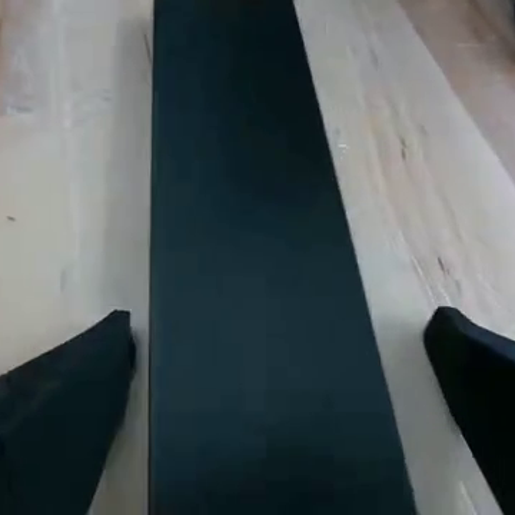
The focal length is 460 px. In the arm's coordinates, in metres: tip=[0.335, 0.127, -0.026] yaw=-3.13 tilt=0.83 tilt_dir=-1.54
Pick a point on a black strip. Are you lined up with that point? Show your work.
Black strip: pixel (265, 286)
Going straight down, the gripper lands at: (289, 337)
Gap right in the picture ≈ -0.006 m
Gap up in the picture ≈ 0.005 m
Picture right, in the arm's axes = (cos(yaw), sin(yaw)) = (cos(-3.13), sin(-3.13)) = (-1.000, -0.012)
Picture up, in the arm's axes = (-sin(yaw), cos(yaw)) = (0.012, -1.000)
Move = gap right × picture right + gap up × picture up = -0.006 × (-1.000, -0.012) + 0.005 × (0.012, -1.000) = (0.006, -0.005) m
New position = tip + move = (0.335, 0.127) + (0.006, -0.005) = (0.341, 0.122) m
Distance to move = √(0.006² + (-0.005)²) = 0.008 m
Lined up (within 0.02 m)? 0.008 < 0.02, so yes
